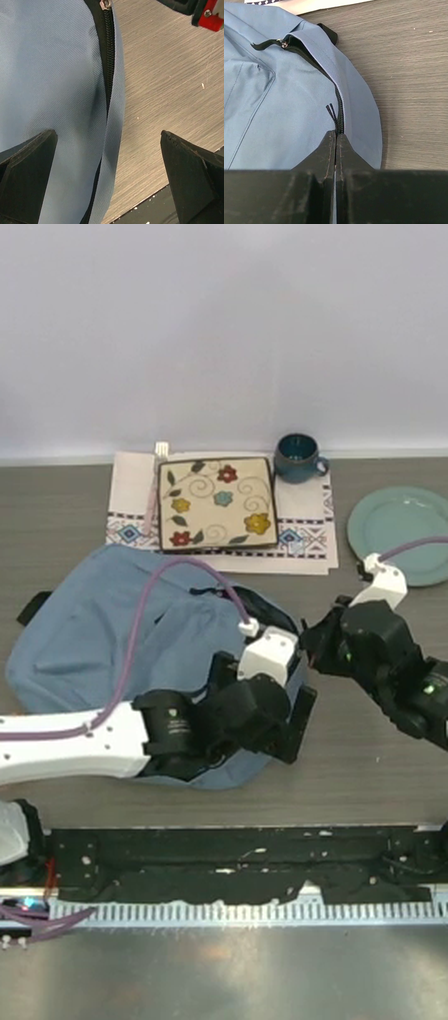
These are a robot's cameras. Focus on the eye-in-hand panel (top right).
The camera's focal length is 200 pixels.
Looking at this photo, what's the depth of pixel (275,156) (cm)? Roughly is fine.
25cm

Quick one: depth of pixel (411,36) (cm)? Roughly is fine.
26cm

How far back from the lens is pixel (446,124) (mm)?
234mm

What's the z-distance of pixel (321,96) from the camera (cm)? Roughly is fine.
24cm

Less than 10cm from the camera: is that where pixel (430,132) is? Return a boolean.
false

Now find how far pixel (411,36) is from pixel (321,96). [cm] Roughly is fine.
15cm

